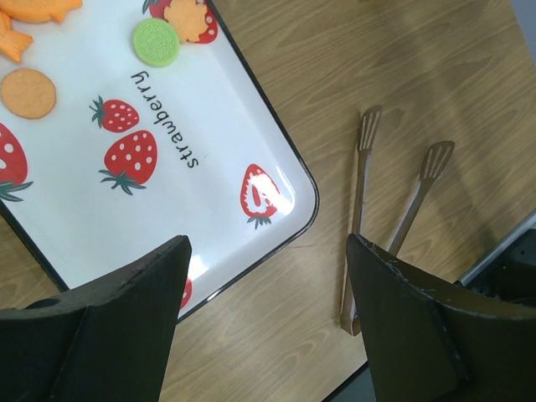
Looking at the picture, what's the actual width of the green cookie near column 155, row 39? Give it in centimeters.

about 4.5 centimeters

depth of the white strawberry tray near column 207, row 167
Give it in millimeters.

about 345 millimeters

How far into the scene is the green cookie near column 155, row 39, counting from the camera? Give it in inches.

about 12.5 inches

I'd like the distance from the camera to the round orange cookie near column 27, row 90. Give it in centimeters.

about 28.7 centimeters

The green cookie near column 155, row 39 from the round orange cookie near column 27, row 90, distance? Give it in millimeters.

about 123 millimeters

